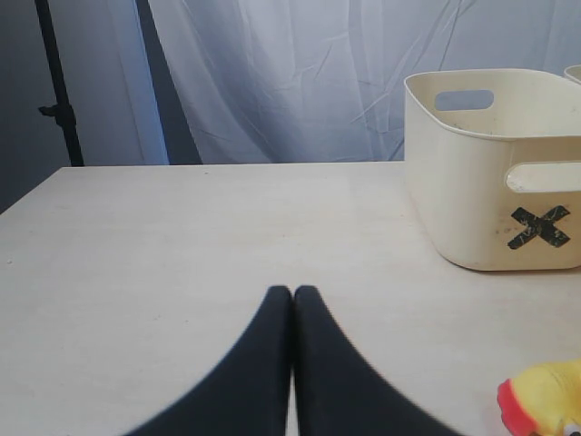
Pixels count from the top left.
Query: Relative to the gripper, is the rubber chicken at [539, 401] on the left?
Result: No
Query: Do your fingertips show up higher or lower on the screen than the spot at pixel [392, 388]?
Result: Higher
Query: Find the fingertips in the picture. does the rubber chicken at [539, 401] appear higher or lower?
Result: Lower
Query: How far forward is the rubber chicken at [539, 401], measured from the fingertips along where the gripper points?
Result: ~11.6 cm
